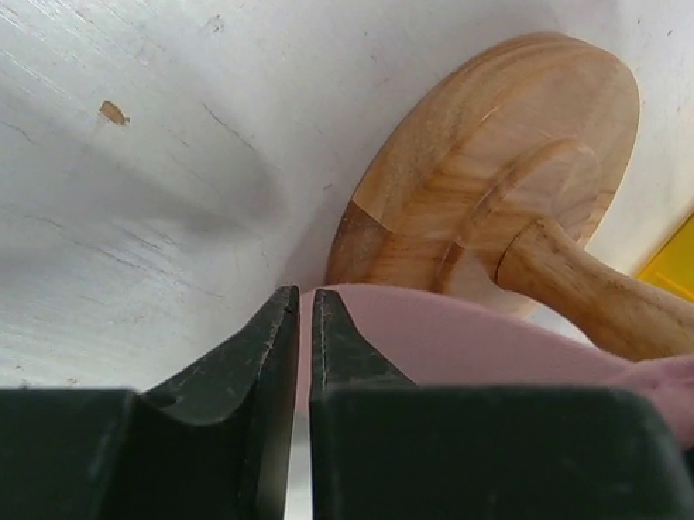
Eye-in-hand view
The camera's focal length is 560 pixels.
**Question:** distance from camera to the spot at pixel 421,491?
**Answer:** About 3.1 cm from the camera.

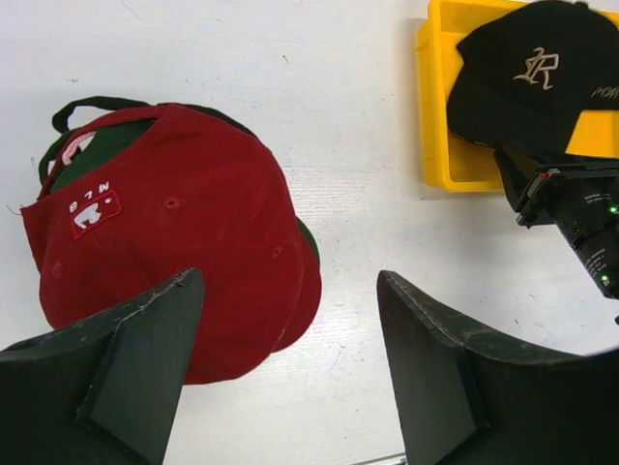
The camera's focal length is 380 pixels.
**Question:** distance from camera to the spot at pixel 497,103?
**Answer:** About 49.4 cm from the camera.

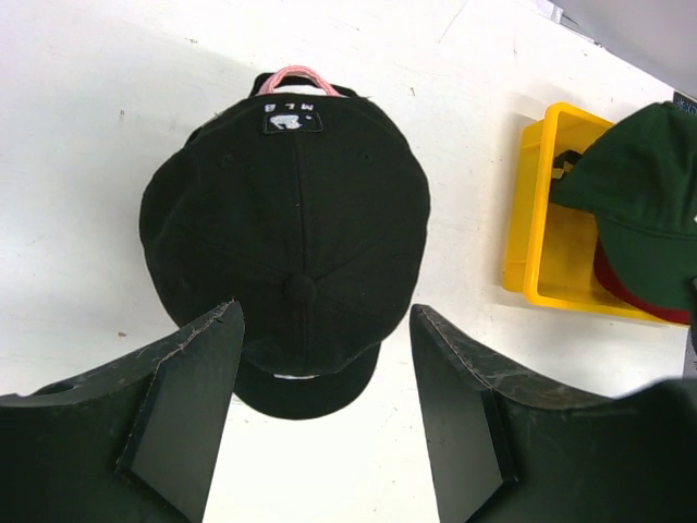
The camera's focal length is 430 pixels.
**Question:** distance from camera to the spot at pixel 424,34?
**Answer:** About 51.0 cm from the camera.

